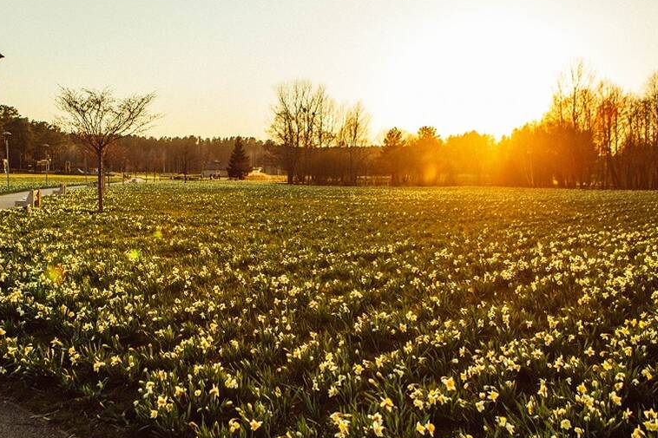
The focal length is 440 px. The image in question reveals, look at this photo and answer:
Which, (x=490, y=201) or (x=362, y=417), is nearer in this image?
(x=362, y=417)

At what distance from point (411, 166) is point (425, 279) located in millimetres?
71032

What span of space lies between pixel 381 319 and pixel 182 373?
9.21 ft

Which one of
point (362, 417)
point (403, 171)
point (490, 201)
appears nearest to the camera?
point (362, 417)

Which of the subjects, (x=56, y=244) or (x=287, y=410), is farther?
(x=56, y=244)

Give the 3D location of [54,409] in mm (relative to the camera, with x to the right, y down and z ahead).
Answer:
(-2814, 1951, 4411)

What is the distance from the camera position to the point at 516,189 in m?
56.7

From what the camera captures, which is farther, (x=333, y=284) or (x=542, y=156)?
(x=542, y=156)

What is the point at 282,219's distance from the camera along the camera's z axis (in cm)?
1963

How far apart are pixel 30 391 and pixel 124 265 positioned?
17.5 feet

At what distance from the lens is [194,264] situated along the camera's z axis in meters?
10.4

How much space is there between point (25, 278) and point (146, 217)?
1178 centimetres

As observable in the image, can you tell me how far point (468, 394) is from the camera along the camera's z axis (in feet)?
14.6

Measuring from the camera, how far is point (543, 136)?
68.9 m

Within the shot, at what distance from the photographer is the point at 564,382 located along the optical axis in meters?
4.44

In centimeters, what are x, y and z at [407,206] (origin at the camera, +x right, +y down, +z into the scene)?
(455, -74, 2672)

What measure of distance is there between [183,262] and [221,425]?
7.31m

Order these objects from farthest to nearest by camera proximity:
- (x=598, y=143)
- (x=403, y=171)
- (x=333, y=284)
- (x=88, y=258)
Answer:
(x=403, y=171) → (x=598, y=143) → (x=88, y=258) → (x=333, y=284)

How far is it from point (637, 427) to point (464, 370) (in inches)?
66.1

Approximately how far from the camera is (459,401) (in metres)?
4.12

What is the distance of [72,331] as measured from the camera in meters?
5.96

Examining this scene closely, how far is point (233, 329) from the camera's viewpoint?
6093mm

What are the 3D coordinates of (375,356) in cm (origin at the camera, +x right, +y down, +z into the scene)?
(54, 164, 544)
